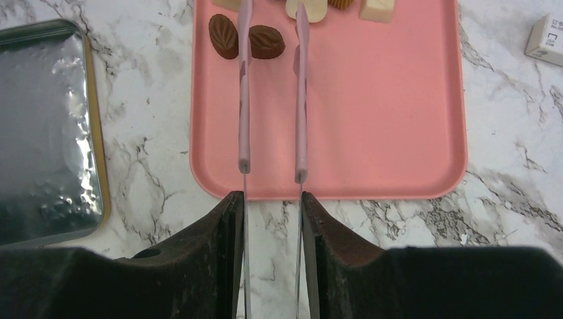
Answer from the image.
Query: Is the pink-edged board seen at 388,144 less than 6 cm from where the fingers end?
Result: no
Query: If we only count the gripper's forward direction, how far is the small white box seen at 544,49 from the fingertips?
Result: Along the gripper's pointing direction, the small white box seen at 544,49 lies ahead of the fingertips by 14.1 cm.
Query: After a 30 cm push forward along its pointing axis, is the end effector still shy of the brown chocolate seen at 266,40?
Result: no
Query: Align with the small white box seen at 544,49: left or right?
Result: Relative to the end effector, the small white box seen at 544,49 falls on the right.
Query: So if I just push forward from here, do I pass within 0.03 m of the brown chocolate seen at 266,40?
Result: yes
